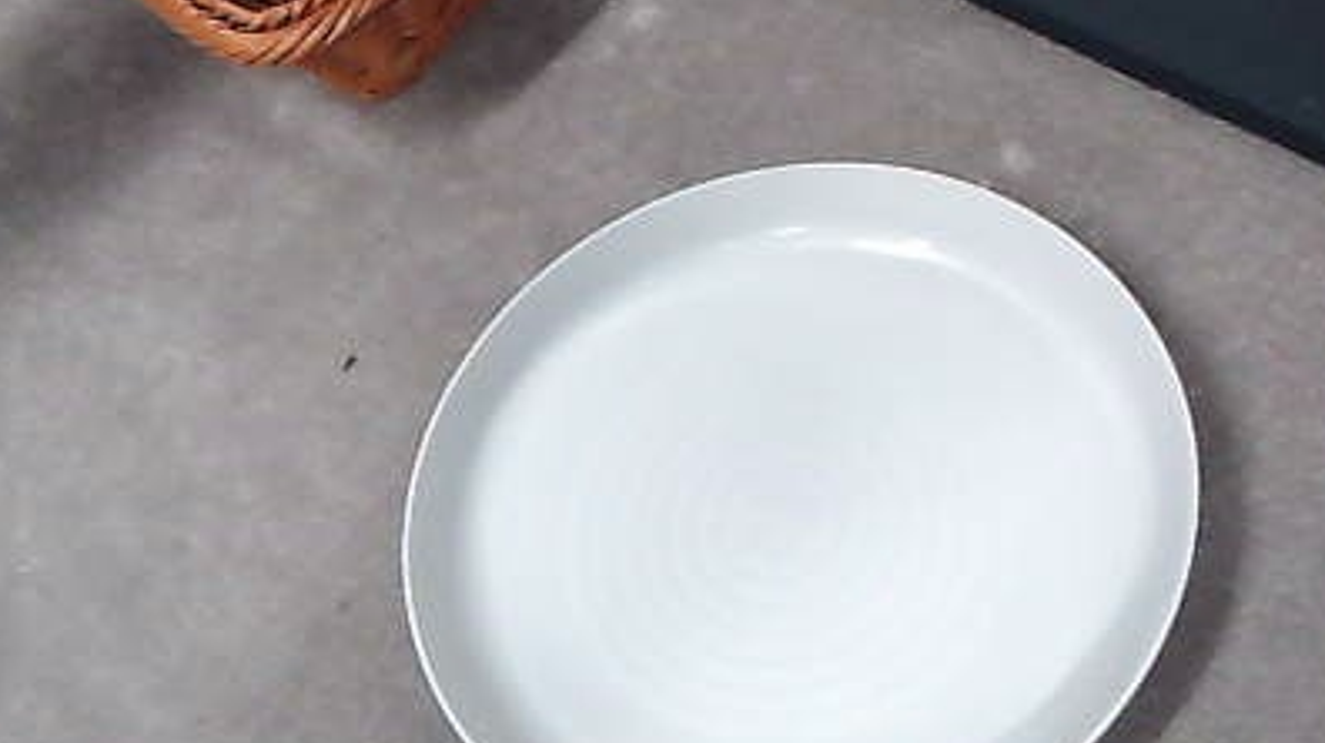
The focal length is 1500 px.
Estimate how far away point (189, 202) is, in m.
0.489
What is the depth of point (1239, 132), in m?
0.370
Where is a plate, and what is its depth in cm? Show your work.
Location: (804, 500)
Opposite edges: (406, 523), (1196, 523)
Span in pixels = 1196 - 406 = 790 px
True span: about 18.4 cm
Distance = focal length * true span / span in pixels = 1500 * 18.4 / 790 = 34.9 cm
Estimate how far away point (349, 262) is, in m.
0.455
